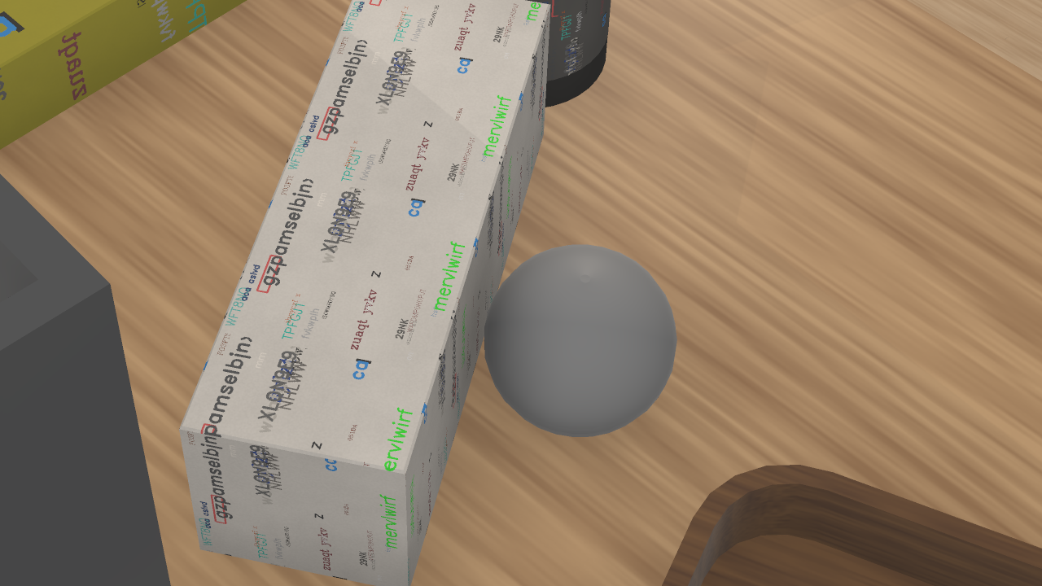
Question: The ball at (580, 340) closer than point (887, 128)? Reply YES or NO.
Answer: YES.

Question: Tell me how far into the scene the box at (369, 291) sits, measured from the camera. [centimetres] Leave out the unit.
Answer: 66.4

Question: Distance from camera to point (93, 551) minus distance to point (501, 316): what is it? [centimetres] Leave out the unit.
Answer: -14.8

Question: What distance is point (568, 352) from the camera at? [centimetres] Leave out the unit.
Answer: 66.9

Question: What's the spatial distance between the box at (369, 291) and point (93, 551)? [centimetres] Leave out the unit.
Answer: 15.9

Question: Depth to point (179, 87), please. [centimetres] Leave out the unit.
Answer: 82.1

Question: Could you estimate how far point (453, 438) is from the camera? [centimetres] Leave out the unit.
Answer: 71.3

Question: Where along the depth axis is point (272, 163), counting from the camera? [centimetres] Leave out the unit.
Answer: 79.6

